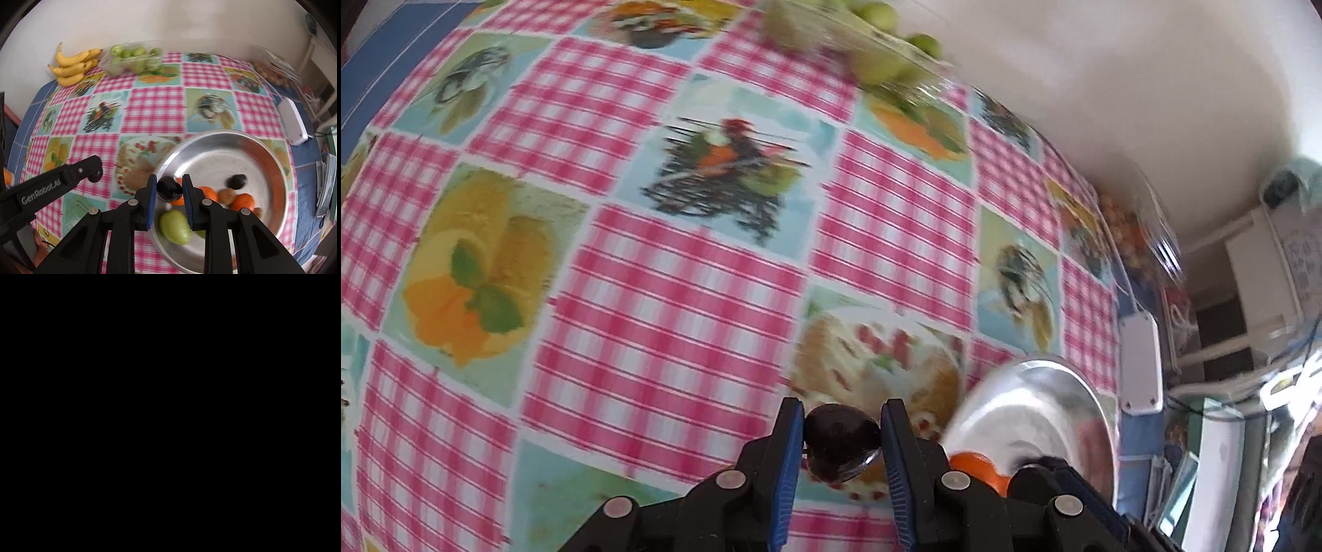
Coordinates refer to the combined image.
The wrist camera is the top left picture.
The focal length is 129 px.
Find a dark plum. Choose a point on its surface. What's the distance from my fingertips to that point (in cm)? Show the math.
Where the fingertips would meet: at (168, 180), depth ≈ 12.9 cm
Dark plum: at (168, 189), depth ≈ 12.0 cm
Ahead = object depth − fingertip depth = 12.0 − 12.9 = -0.9 cm
Right of the fingertips ≈ 0.0 cm
Down from the fingertips ≈ 0.6 cm
Straight-line distance = √(ahead² + right² + down²) = √((-0.9)² + 0.0² + 0.6²) = 1.1 cm
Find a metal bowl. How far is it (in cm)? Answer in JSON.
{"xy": [271, 160], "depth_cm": 16.8}
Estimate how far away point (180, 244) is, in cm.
13.4
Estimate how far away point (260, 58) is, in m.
0.252
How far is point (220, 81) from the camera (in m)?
0.283
